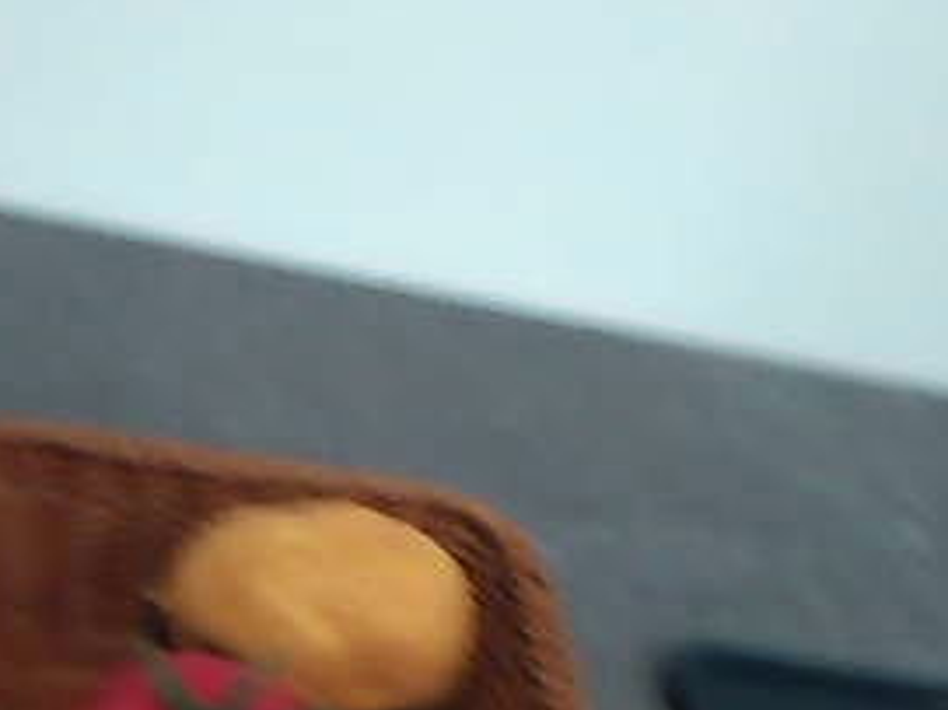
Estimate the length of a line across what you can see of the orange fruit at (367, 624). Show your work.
Actual size ~ 9.0 cm
Opposite edges: (204, 528), (460, 679)
Apparent size = sqrt((460 - 204)**2 + (679 - 528)**2) = 297 px
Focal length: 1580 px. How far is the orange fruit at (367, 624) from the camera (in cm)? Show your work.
Distance from the camera = focal length * actual size / apparent size = 1580 * 9.0 / 297 = 47.9 cm
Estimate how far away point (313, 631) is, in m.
0.454
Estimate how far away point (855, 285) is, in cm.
85.7
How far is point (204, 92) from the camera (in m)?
0.753
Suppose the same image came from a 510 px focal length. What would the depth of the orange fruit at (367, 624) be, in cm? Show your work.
Distance from the camera = focal length * actual size / apparent size = 510 * 9.0 / 297 = 15.5 cm
